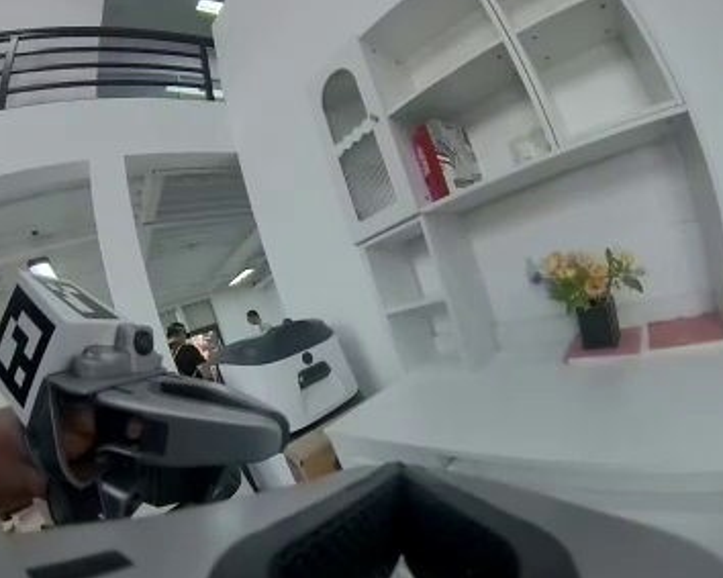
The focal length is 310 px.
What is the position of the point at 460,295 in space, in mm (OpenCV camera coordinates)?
(303, 16, 913)

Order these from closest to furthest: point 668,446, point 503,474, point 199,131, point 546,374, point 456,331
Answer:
point 668,446, point 503,474, point 546,374, point 456,331, point 199,131

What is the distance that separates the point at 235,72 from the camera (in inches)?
77.31

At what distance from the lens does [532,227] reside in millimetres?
867

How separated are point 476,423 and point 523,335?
49.1cm

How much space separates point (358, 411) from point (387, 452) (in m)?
0.249

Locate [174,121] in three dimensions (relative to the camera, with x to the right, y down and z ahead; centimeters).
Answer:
(-129.0, -114.3, 188.3)

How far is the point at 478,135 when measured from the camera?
924mm

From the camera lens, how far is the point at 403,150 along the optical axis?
0.891m

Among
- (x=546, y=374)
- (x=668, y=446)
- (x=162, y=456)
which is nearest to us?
(x=162, y=456)

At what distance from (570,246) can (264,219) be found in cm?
179.5

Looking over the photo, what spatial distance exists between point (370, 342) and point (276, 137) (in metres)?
1.278

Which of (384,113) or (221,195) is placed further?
(221,195)

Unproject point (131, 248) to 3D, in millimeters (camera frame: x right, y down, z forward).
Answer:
(-1303, -250, 1593)

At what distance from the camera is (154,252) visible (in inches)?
146.95

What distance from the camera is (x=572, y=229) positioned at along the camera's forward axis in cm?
77.6

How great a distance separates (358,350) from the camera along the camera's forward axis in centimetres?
160.9

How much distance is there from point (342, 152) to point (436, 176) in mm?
348

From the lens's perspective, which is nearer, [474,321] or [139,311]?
[474,321]

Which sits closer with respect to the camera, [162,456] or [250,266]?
[162,456]

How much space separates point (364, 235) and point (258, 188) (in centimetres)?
127.9

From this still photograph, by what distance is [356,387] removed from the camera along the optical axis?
4.629 ft

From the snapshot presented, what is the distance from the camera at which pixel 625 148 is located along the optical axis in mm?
597
